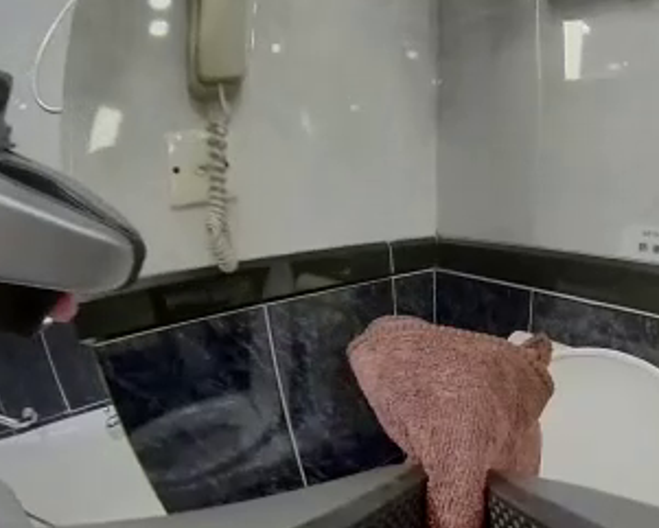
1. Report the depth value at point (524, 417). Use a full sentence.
Point (524, 417) sits 88 millimetres from the camera.
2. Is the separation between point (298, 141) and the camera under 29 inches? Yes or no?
Yes
